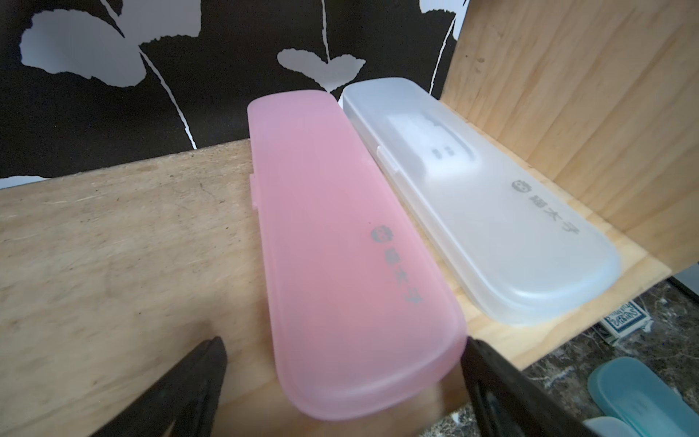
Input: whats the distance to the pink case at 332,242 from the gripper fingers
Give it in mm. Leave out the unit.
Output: 42
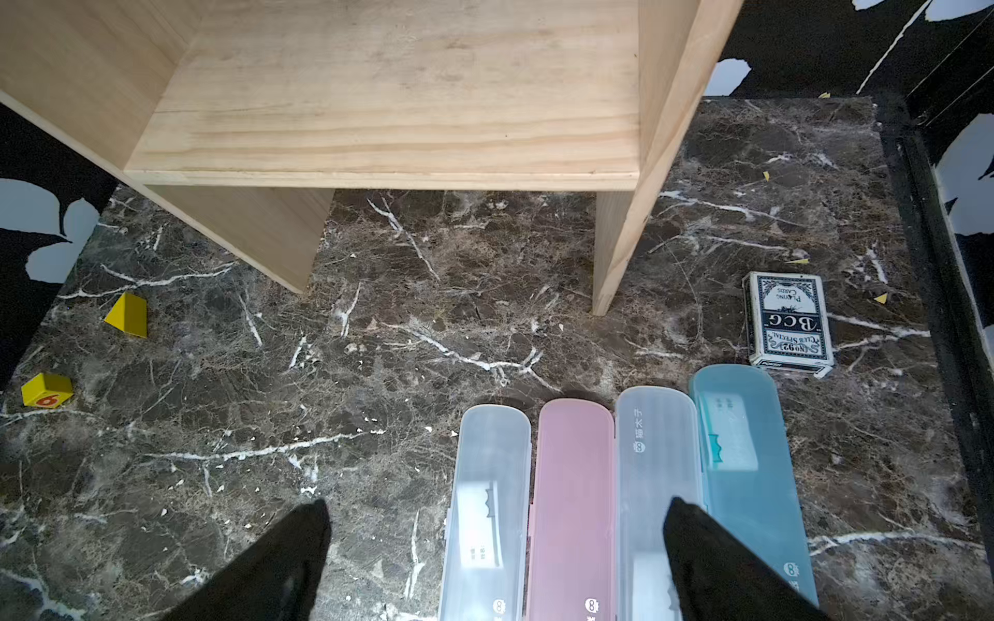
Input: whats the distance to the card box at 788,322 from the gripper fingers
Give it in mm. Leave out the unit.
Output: 396
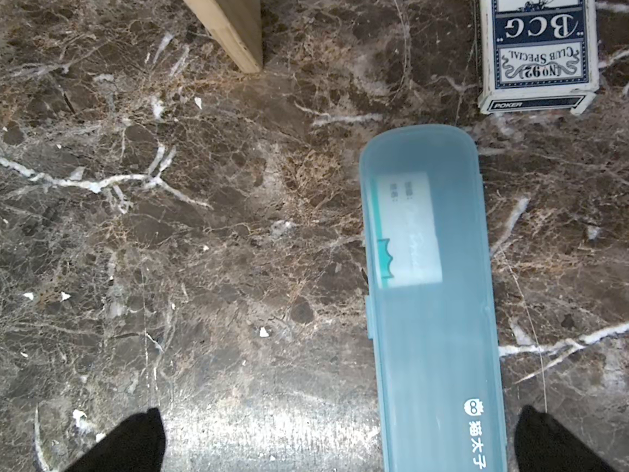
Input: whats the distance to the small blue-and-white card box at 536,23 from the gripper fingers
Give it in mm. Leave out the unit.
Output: 239
